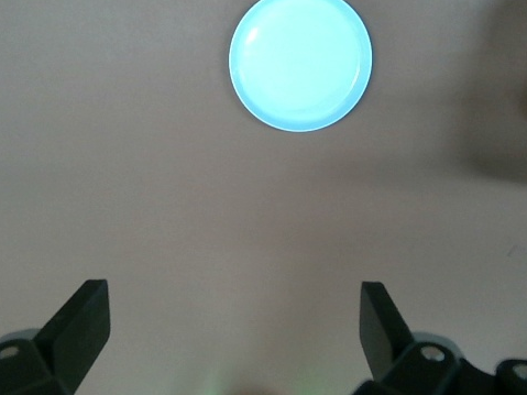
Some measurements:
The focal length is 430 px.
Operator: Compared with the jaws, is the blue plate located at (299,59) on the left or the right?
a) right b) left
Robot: a)
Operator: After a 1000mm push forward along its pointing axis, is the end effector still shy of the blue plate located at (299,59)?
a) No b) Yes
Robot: a)
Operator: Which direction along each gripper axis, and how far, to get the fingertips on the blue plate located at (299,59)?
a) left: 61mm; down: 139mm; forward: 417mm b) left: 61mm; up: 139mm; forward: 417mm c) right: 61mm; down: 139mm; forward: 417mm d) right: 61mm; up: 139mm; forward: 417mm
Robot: d)
